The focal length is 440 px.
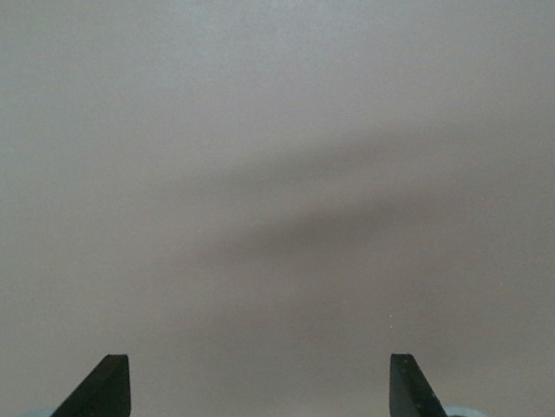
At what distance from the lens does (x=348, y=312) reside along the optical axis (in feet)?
1.839

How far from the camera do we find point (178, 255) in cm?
54.6

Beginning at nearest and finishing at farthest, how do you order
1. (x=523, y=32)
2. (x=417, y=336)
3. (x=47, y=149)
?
(x=523, y=32)
(x=47, y=149)
(x=417, y=336)

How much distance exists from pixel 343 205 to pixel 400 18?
0.698 feet

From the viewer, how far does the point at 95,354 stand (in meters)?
0.593

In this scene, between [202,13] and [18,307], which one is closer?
[202,13]

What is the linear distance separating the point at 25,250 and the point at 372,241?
426mm

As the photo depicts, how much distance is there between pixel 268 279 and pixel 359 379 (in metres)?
0.187

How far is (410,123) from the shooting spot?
19.26 inches

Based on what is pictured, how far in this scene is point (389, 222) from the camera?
20.62 inches

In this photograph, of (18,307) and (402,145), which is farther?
(18,307)

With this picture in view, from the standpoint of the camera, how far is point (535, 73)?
0.468m

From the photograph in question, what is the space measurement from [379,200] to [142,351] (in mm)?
363

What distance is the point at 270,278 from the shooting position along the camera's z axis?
55.1cm

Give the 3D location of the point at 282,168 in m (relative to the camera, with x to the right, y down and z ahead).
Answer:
(0.006, -0.046, 0.510)

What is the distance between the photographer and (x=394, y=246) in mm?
532

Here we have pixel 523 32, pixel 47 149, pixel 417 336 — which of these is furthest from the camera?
pixel 417 336

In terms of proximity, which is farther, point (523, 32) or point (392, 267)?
point (392, 267)

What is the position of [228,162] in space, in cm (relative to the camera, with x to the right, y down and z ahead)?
(-5.5, -5.3, 51.0)

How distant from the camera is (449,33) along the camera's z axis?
18.10 inches

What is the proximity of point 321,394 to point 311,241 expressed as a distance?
0.722ft

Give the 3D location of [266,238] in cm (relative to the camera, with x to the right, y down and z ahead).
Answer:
(-1.3, 3.5, 53.6)

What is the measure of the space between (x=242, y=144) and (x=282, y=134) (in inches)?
1.85
